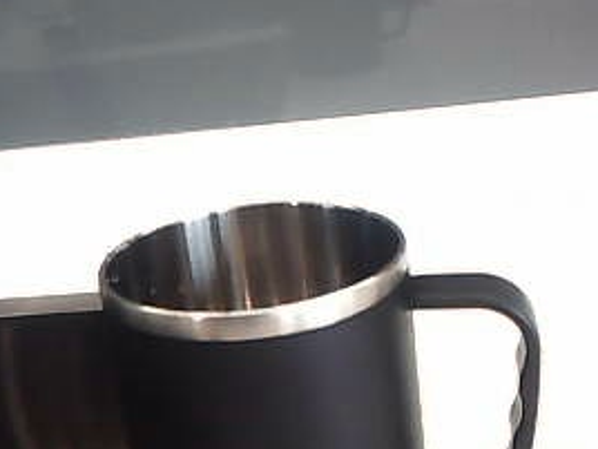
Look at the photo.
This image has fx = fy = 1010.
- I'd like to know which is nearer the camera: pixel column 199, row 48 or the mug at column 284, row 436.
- the mug at column 284, row 436
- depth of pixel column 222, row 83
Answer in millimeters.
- around 620 mm
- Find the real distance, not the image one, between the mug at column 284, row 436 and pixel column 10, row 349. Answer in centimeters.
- around 30.1 cm
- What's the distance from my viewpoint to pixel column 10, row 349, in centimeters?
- around 51.2 cm
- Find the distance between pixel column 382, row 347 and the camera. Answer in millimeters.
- around 255 mm
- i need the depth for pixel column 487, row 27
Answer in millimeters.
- around 600 mm
